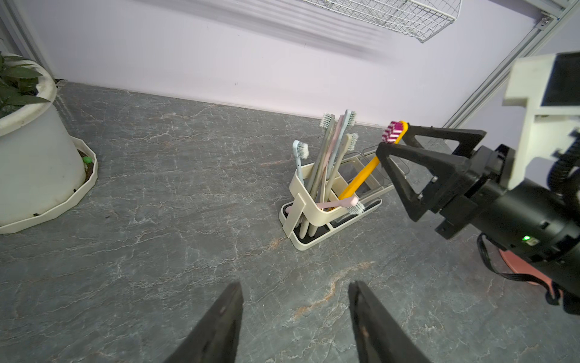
What depth does the camera see the cream toothbrush holder @ <319, 217> at? In centimeters, please. Roughly is fine. Return JSON.
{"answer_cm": 27}
Does the ray from the fingers go within 4 cm of the cream toothbrush holder @ <319, 217>? Return JSON.
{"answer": false}
